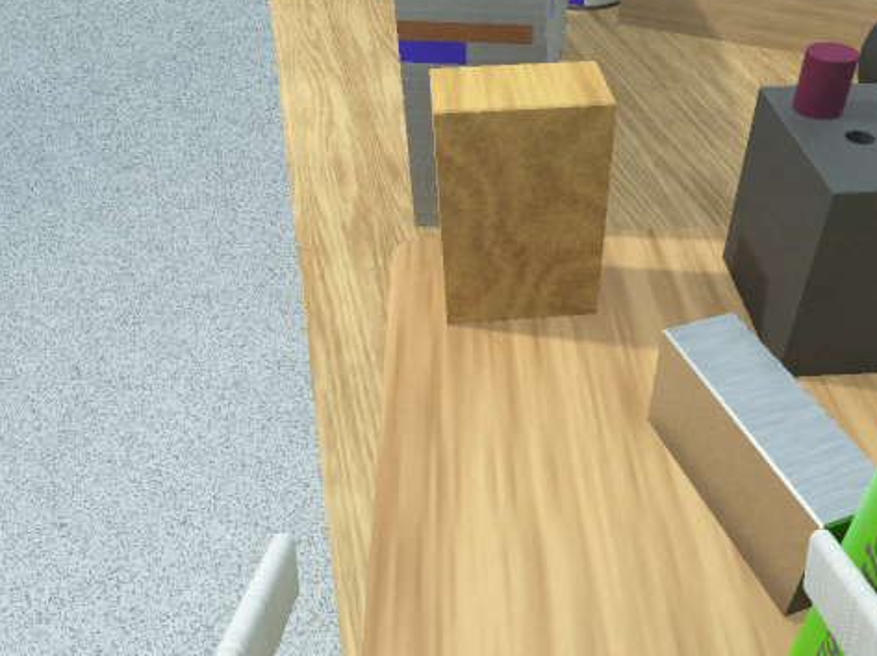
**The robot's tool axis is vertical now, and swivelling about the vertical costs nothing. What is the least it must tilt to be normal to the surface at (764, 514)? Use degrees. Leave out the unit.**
90

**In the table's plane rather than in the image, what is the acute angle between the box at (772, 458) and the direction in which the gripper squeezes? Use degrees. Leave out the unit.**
70

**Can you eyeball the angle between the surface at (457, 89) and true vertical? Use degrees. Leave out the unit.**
90

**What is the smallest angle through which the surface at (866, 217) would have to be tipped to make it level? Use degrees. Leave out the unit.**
90

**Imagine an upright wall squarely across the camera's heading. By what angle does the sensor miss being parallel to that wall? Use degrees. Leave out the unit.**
40

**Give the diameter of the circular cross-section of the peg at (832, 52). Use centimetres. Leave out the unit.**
1.7

